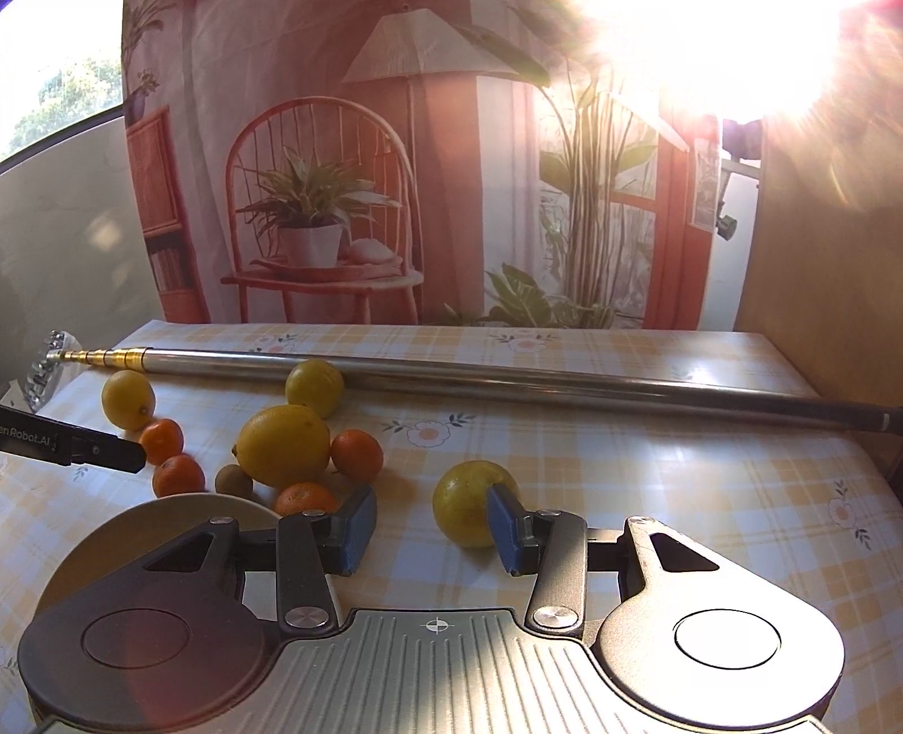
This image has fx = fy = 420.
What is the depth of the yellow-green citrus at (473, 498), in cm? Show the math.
Actual size ≈ 4.7 cm
Opposite edges: (451, 541), (493, 462)
Apparent size = √((493 - 451)² + (541 - 462)²) = 89 px
Distance = focal length · actual size / apparent size = 420 · 4.7 / 89 = 22.2 cm
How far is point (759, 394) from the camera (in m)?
0.274
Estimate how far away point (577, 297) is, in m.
0.672
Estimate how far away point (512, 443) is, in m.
0.295
